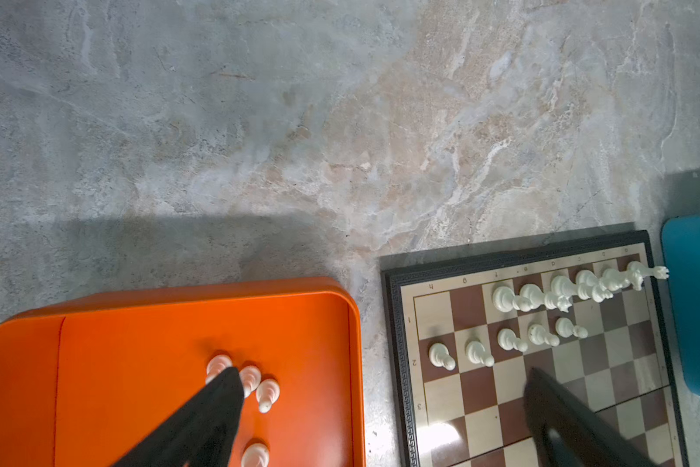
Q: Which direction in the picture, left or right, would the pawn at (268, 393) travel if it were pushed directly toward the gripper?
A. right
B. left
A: A
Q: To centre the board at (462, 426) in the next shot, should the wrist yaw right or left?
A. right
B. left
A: A
